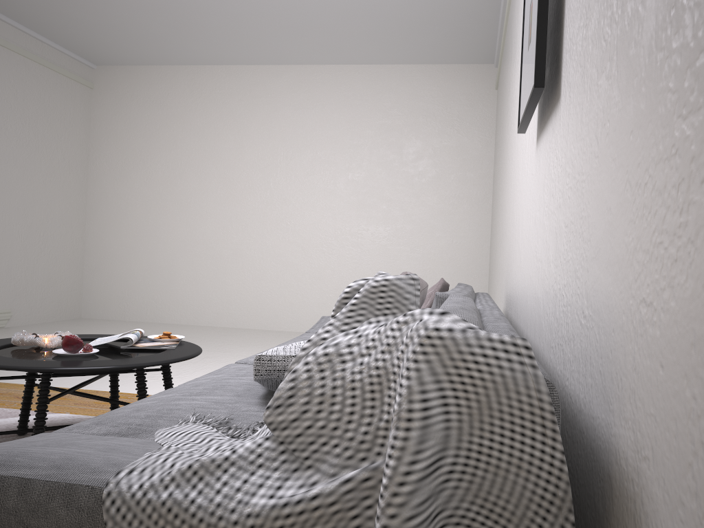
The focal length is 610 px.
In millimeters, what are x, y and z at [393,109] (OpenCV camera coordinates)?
(202, -1822, 7160)

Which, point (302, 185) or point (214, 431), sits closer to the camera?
point (214, 431)

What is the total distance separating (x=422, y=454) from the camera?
804 mm

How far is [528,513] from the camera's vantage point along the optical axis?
837 mm

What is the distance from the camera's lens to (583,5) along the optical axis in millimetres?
1320

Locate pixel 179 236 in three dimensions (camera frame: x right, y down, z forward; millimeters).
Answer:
(-2439, -354, 7557)

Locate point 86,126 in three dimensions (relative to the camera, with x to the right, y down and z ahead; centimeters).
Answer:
(-365, -174, 767)

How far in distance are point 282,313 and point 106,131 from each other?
3.24 metres

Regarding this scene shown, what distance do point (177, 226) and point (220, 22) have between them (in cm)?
259

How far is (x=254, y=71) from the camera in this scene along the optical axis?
7.43 meters

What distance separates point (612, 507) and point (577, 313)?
0.43m

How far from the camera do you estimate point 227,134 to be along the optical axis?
7472 millimetres

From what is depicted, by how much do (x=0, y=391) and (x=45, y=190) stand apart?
410 centimetres

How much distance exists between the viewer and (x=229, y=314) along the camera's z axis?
7.45 meters

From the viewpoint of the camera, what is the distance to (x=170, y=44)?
683 cm

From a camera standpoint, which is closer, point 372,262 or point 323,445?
point 323,445

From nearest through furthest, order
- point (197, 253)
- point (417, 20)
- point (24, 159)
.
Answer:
point (417, 20) → point (24, 159) → point (197, 253)

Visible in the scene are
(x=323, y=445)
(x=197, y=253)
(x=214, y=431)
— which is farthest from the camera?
(x=197, y=253)

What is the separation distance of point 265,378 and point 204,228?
244 inches

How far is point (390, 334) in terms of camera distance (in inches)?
37.6

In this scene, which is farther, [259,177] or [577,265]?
[259,177]

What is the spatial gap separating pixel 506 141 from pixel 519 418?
12.4 ft

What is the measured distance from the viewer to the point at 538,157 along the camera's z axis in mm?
2101
